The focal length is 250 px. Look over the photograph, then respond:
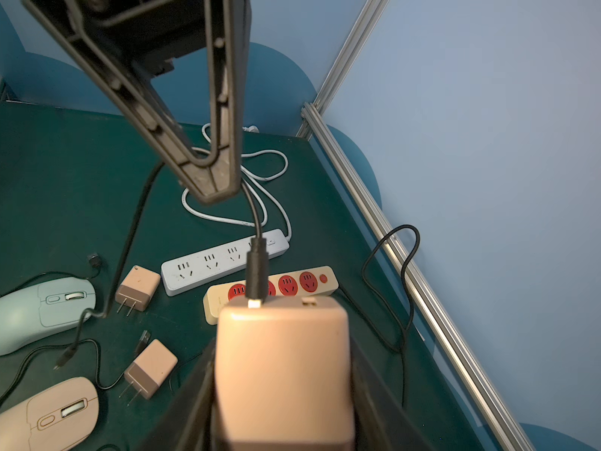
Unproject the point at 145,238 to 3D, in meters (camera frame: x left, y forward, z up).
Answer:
(0.268, 0.410, -0.020)

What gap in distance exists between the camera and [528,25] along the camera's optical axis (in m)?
0.42

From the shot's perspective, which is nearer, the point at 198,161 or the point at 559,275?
the point at 198,161

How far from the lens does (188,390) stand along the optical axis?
2.89 inches

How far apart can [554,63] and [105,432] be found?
0.75 metres

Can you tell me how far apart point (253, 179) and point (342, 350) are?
22.91 inches

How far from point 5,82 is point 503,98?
3.040ft

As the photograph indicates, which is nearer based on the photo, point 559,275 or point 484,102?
point 559,275

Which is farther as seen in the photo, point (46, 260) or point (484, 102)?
point (484, 102)

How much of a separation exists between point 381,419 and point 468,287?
1.767 ft

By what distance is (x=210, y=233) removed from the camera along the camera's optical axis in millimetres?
480

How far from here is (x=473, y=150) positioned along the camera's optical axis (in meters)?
0.50

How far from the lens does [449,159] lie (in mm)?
535

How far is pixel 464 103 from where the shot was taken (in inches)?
19.88

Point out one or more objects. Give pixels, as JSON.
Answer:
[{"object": "black cable", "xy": [255, 219]}]

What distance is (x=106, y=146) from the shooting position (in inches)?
18.67

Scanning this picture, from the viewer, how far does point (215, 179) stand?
87 millimetres

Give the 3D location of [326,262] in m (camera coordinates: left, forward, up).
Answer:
(-0.057, 0.590, -0.076)
